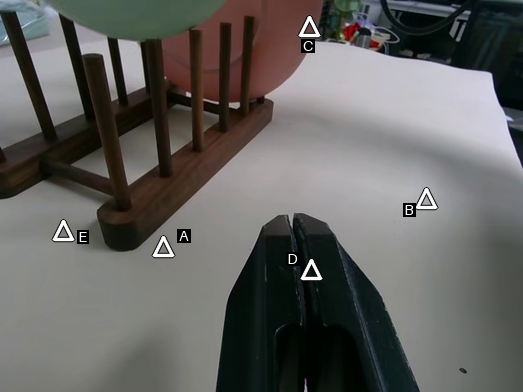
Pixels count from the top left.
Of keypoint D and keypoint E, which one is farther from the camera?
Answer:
keypoint E
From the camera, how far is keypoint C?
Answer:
26.0 centimeters
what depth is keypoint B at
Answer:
24.4 centimeters
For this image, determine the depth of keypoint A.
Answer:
18.2 centimeters
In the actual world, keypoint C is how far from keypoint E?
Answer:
23.2 centimeters
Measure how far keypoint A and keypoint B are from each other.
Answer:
19.3 centimeters
